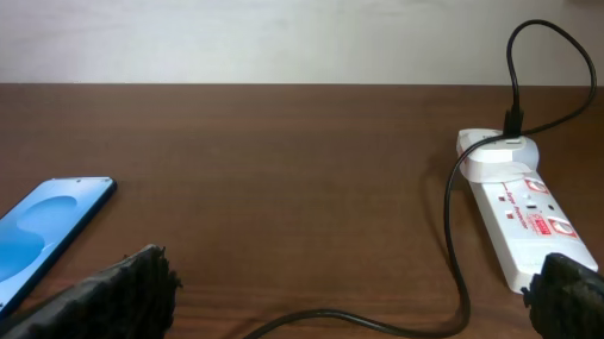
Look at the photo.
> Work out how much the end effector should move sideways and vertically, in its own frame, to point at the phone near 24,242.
left by 27.4 cm and down by 14.5 cm
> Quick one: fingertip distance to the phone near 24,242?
35.5 cm
